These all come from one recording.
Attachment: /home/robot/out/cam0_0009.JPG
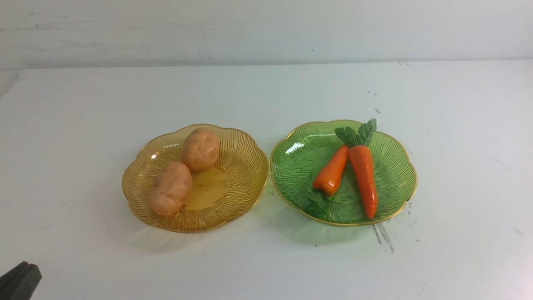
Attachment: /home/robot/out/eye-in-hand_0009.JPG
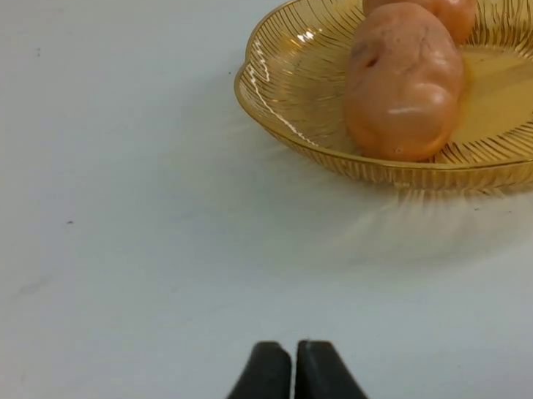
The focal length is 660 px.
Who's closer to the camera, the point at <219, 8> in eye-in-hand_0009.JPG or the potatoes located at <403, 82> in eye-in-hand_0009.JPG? the potatoes located at <403, 82> in eye-in-hand_0009.JPG
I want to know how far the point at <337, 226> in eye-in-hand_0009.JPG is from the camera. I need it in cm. approx. 33.5 centimetres
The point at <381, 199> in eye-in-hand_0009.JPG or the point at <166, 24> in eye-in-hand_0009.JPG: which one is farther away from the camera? the point at <166, 24> in eye-in-hand_0009.JPG
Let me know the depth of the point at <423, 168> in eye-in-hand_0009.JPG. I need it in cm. approx. 28.9 centimetres
